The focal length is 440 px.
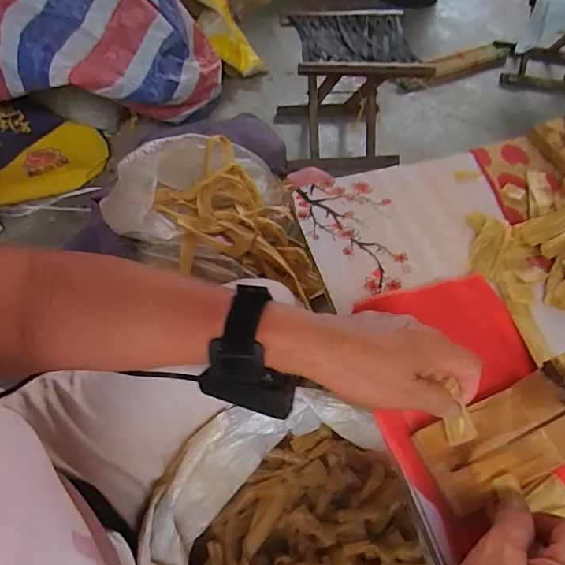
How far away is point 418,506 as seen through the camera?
0.313 metres

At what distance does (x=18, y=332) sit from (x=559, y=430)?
13.84 inches

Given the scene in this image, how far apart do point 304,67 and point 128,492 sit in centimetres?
90.0

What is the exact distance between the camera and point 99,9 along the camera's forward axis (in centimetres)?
97.4

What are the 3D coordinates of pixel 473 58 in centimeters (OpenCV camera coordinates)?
(72.1, -84.3, 166.2)

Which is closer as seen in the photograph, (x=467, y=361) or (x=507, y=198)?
(x=467, y=361)

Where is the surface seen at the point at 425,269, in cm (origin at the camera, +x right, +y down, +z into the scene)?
(14.0, -1.2, 43.0)

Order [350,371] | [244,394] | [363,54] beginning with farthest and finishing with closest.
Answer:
[363,54] → [244,394] → [350,371]

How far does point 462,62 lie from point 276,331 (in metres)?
1.718

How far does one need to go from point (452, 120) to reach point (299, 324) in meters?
1.408

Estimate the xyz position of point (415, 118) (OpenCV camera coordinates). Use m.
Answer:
(0.429, -0.528, 1.420)

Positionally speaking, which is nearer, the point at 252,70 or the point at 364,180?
the point at 364,180

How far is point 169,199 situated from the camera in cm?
80.8

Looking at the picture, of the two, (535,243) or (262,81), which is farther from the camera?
(262,81)

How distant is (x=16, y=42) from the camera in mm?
940

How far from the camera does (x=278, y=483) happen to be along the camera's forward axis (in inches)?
18.61

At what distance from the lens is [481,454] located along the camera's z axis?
12.30 inches

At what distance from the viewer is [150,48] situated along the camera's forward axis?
1031mm

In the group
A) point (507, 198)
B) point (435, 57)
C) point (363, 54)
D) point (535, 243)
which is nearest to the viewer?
point (535, 243)

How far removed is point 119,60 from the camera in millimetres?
1022

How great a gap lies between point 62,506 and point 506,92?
71.06 inches

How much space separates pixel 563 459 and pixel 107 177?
1132 mm

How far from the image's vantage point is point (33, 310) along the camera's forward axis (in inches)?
10.21
